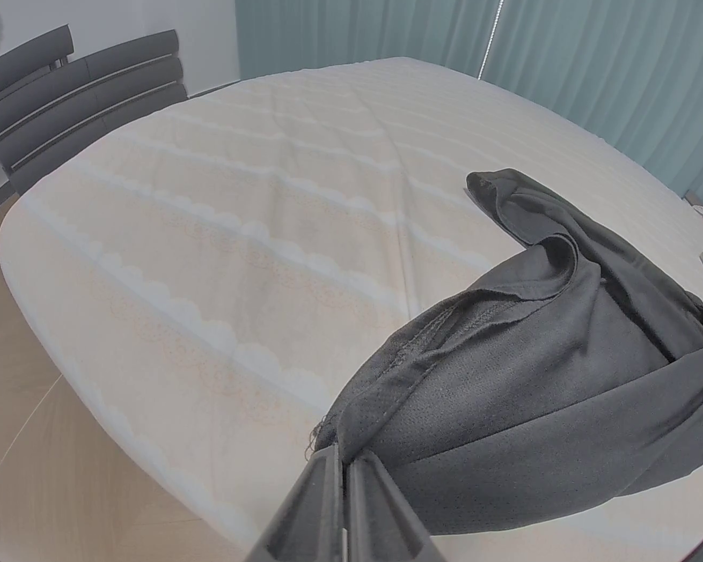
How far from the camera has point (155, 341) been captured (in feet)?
0.45

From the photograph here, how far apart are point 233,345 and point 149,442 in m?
0.07

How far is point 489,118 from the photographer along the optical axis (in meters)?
0.50

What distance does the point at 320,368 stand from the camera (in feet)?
0.46

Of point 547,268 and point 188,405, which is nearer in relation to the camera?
point 188,405

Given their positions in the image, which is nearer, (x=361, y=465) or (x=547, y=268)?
(x=361, y=465)

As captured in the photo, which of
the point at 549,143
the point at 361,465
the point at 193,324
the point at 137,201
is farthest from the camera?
the point at 549,143

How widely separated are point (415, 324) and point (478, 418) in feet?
0.18

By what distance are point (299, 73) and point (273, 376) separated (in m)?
0.71

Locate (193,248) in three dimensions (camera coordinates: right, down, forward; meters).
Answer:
(-0.111, -0.025, 0.181)

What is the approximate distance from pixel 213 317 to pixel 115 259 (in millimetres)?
105

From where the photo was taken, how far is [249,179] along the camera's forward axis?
0.792 ft

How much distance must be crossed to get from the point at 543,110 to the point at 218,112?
1.12 meters

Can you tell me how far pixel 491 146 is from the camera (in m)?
0.38

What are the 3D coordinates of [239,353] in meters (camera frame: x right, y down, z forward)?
(-0.060, 0.038, 0.139)

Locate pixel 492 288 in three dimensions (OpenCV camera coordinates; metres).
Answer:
(0.088, 0.004, 0.164)

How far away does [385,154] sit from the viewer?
297 mm

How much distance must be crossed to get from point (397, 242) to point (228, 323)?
131 mm

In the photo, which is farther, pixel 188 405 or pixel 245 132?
pixel 245 132

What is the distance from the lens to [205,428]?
0.11 metres

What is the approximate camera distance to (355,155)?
290 millimetres

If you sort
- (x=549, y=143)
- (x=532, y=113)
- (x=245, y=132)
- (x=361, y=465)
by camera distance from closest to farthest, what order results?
1. (x=361, y=465)
2. (x=245, y=132)
3. (x=549, y=143)
4. (x=532, y=113)

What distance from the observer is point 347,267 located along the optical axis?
186mm
